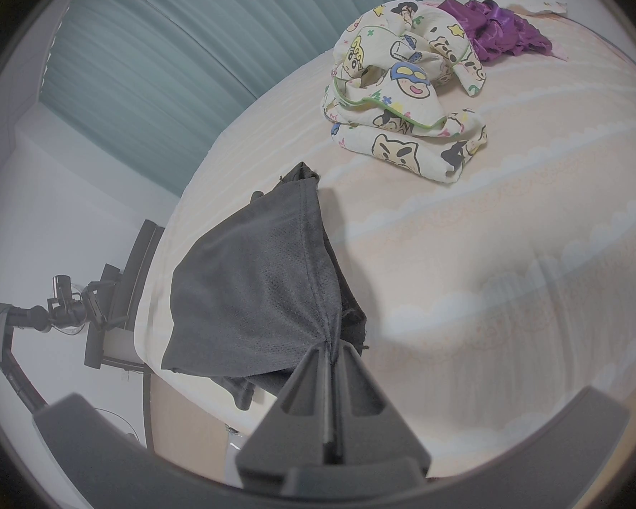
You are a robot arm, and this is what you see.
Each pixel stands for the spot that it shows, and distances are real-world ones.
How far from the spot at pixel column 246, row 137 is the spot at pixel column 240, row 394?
It's about 623 mm.
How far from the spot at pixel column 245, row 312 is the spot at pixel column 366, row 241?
It's about 107 mm.
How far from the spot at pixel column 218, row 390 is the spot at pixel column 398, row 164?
It's about 279 mm.
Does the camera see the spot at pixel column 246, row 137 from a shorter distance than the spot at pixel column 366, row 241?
Nope
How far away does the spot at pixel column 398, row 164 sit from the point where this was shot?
Somewhere near 135 mm.
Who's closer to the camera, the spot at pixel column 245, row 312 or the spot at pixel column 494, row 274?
the spot at pixel column 494, row 274
